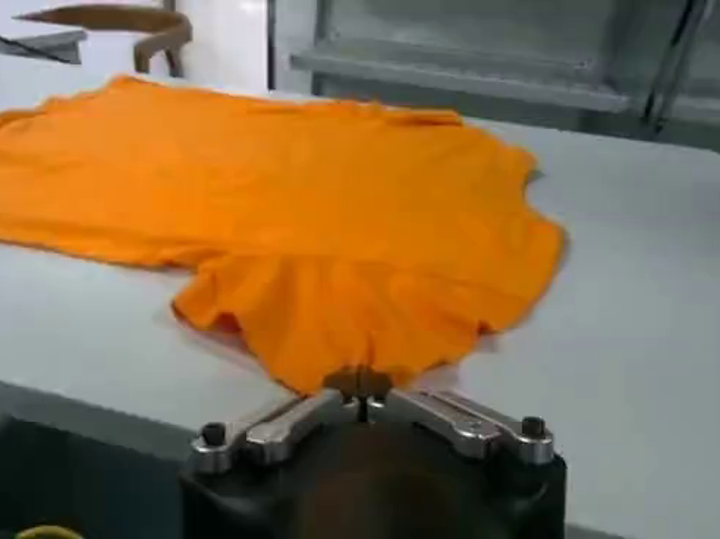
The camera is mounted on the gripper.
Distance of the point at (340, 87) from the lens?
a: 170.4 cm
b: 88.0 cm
a
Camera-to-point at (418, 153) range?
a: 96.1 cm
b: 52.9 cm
b
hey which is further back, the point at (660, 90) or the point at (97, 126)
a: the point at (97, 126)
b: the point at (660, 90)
b
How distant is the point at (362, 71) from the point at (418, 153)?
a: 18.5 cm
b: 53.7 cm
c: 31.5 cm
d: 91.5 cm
d
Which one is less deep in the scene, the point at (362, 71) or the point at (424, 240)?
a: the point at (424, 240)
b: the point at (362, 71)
a
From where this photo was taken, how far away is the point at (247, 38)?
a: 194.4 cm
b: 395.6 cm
a
